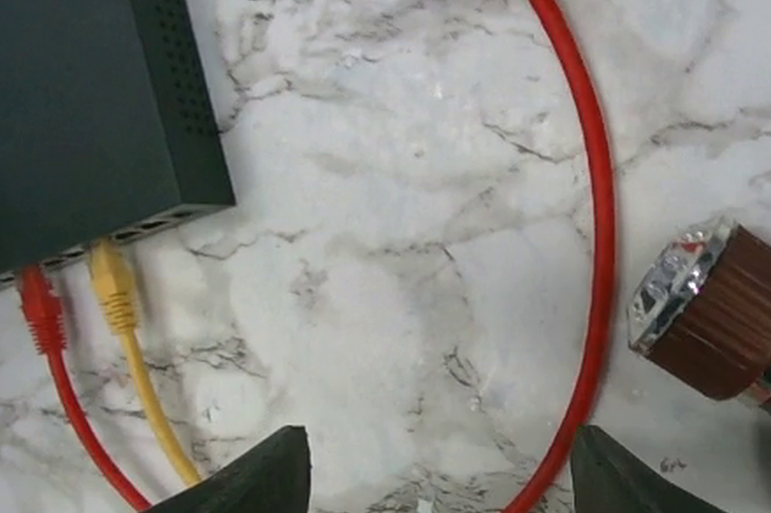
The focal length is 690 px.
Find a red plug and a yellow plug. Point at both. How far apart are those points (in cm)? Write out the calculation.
Red plug: at (39, 303), depth ≈ 27.2 cm
Yellow plug: at (109, 273), depth ≈ 25.1 cm
Offset in the image plane ≈ 4.0 cm
Depth offset = 27.2 − 25.1 = 2.1 cm
Straight-line distance = √(offset in the image plane² + depth offset²) = √(4.0² + 2.1²) = 4.5 cm
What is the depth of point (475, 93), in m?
0.200
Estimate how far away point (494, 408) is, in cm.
21.4
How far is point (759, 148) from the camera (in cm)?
17.2
